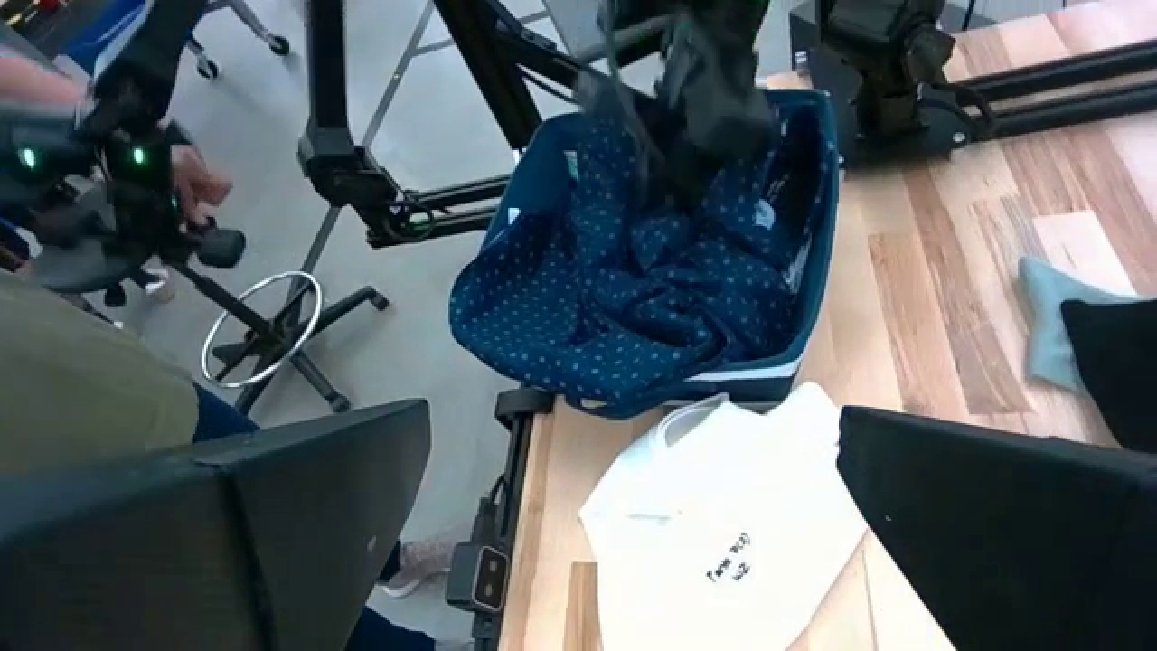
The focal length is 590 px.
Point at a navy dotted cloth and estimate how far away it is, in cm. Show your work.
Pixel: (617, 297)
Edge pixels: (468, 267), (800, 261)
Apparent span = √((800 - 468)² + (267 - 261)²) = 332 px
Actual span ≈ 27.6 cm
Distance from the camera = focal length · actual span / apparent span = 590 · 27.6 / 332 = 49.0 cm
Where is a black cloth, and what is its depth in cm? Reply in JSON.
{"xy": [1110, 328], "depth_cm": 42.2}
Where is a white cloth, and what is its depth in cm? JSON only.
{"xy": [725, 525], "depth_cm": 43.5}
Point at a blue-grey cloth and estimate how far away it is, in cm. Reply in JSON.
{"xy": [1051, 286], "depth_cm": 45.3}
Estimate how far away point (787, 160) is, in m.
0.52
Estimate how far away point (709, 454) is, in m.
0.45
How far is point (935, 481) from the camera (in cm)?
8.6
